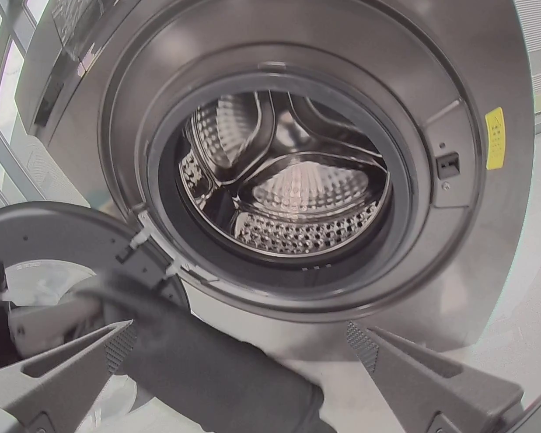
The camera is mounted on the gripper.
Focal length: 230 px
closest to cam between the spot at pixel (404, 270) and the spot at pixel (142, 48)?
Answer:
The spot at pixel (142, 48).
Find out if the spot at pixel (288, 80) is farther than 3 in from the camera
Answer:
Yes.
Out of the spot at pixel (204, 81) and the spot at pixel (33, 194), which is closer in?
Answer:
The spot at pixel (204, 81).
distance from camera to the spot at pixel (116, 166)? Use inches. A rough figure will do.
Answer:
10 in.
